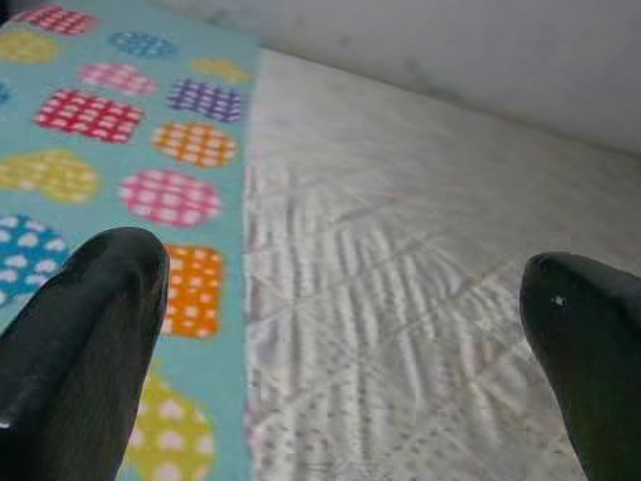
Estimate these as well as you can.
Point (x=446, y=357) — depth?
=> Roughly 63.4 centimeters.
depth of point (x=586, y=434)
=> 8.3 centimeters from the camera.
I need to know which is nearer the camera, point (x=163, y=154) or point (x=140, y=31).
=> It looks like point (x=163, y=154) is nearer.
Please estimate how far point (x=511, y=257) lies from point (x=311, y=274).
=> ~36.2 centimeters
